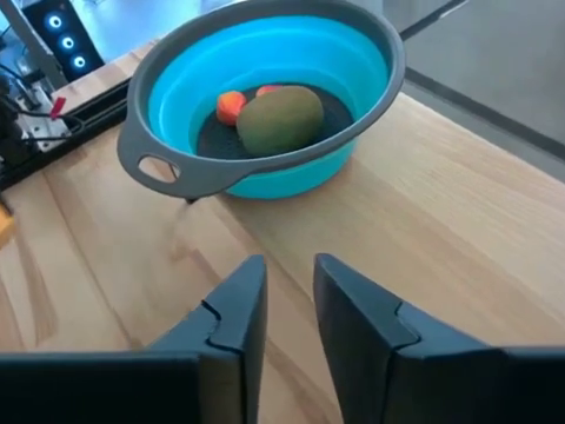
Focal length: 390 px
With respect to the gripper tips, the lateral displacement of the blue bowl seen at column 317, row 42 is 4 cm right.
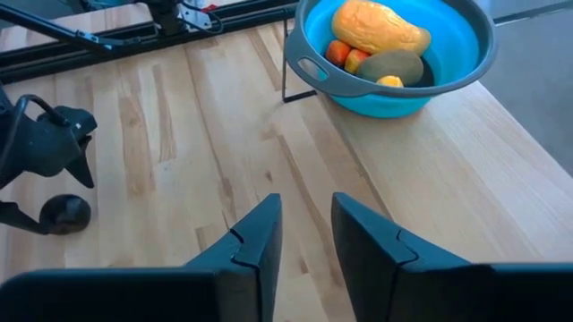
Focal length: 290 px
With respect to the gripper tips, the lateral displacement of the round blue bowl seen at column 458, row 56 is 18 cm right.
